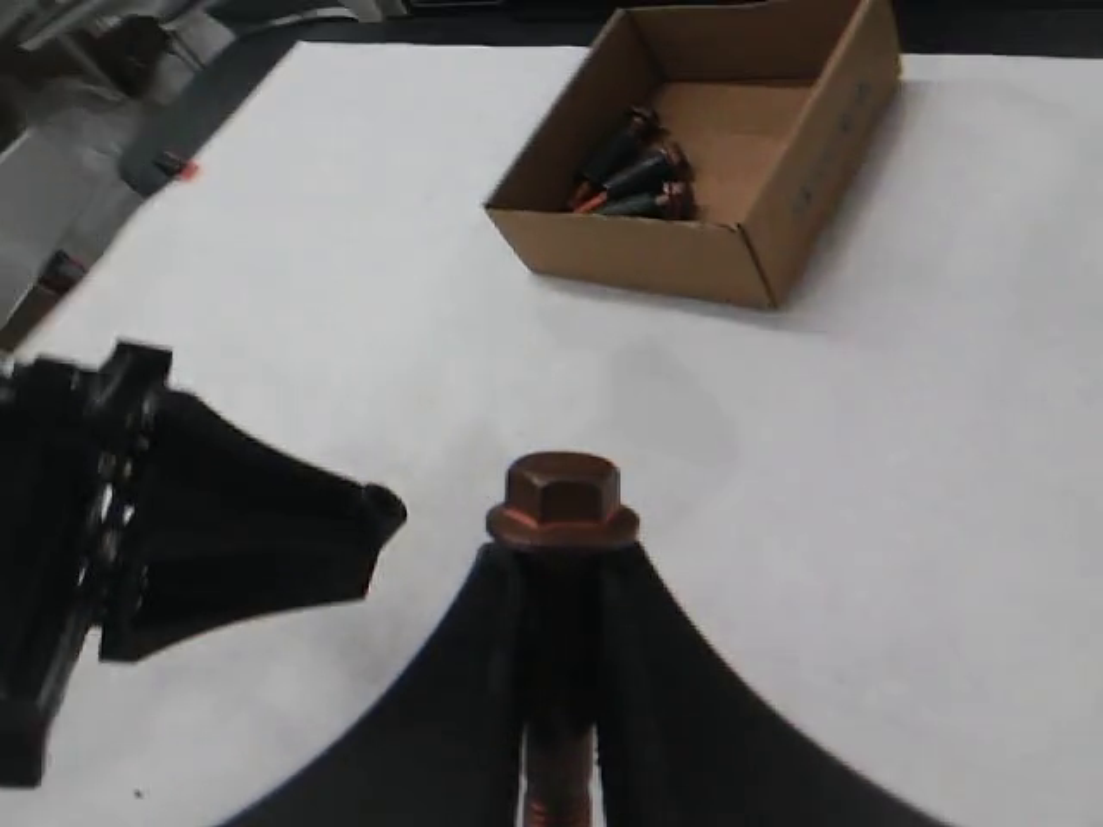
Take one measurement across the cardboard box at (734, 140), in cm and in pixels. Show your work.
Physical size ≈ 16.0 cm
Opposite edges: (549, 113), (863, 160)
Apparent size = √((863 − 549)² + (160 − 113)²) = 317 px
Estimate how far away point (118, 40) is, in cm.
217.5
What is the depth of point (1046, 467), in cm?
26.1
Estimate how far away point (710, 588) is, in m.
0.29
